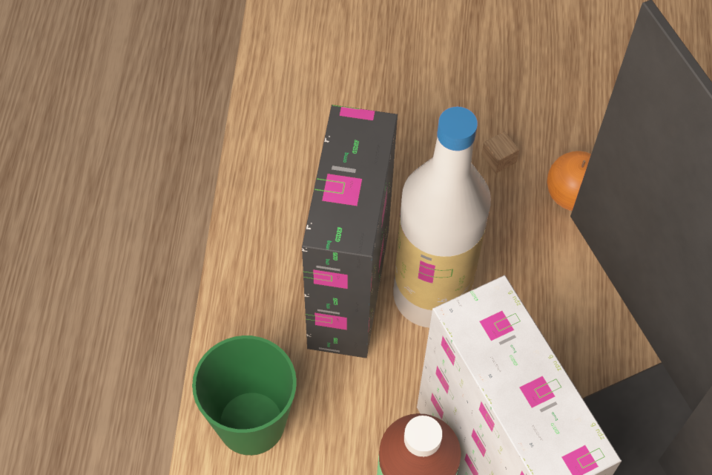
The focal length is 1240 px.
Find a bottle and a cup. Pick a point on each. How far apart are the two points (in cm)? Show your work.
Bottle: pixel (441, 222), depth ≈ 103.6 cm
Cup: pixel (245, 392), depth ≈ 116.8 cm
Gap in the image plane ≈ 23.5 cm
Depth gap = 116.8 − 103.6 = 13.2 cm
Distance = √(gap in the image plane² + depth gap²) = √(23.5² + 13.2²) = 27.0 cm
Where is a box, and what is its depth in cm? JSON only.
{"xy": [348, 229], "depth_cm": 101.8}
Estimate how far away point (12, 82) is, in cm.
225.3
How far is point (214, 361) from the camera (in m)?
1.10
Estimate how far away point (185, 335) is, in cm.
202.1
